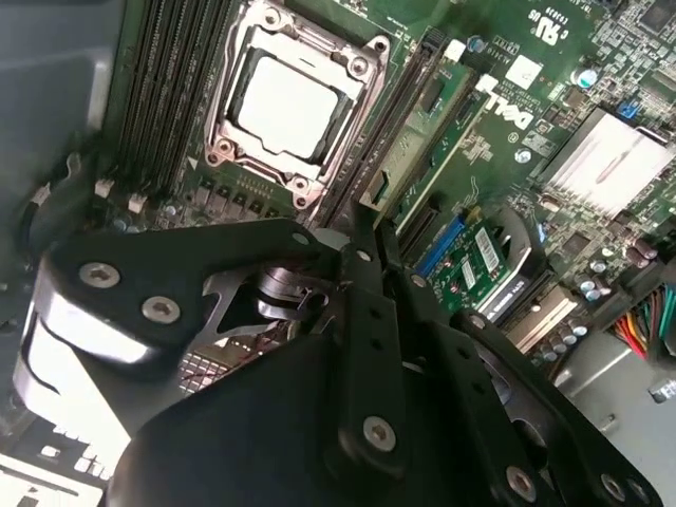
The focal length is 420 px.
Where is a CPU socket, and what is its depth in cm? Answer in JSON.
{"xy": [299, 90], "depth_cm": 20.8}
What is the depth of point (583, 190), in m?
0.22
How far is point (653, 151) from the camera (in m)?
0.20
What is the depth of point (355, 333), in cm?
8.6
